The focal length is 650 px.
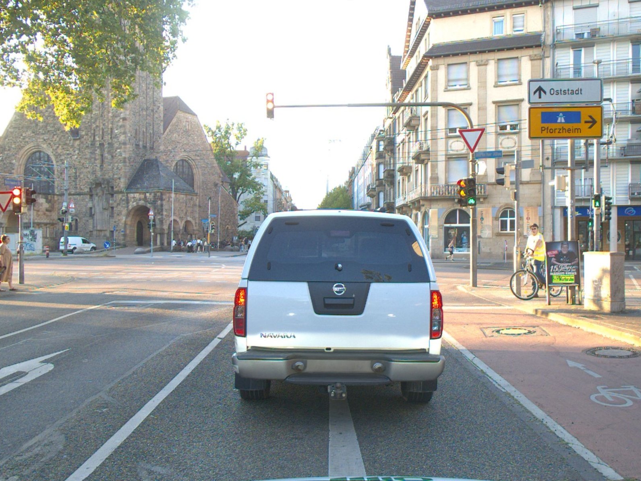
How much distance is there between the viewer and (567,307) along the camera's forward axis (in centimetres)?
1219

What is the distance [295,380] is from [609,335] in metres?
6.24

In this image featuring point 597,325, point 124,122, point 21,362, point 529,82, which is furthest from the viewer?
point 124,122

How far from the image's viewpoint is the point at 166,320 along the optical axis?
11772 mm

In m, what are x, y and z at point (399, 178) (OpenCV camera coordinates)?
(8.80, -6.54, 71.56)

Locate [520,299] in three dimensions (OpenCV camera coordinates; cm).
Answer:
(475, 133, 1519)

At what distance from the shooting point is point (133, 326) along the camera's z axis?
11139mm

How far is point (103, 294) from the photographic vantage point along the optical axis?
17911 millimetres

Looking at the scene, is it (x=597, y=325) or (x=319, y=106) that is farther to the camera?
(x=319, y=106)

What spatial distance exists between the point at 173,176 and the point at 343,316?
76.7 metres

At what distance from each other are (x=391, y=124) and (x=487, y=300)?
6508cm

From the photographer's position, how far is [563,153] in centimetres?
4738

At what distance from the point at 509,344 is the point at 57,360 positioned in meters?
6.09

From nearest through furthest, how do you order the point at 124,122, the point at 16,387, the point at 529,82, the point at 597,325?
the point at 16,387 < the point at 597,325 < the point at 529,82 < the point at 124,122

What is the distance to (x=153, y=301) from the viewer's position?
15.4 meters

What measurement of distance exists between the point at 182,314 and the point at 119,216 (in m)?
68.4

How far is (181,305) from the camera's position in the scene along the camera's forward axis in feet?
47.1

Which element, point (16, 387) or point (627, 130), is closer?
point (16, 387)

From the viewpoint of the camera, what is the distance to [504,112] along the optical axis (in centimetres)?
4902

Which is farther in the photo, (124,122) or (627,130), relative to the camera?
(124,122)

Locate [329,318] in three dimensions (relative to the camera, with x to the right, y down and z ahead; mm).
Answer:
(74, 602, 5230)

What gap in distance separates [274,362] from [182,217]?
74.9 metres

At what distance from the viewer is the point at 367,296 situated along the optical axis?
5.25m
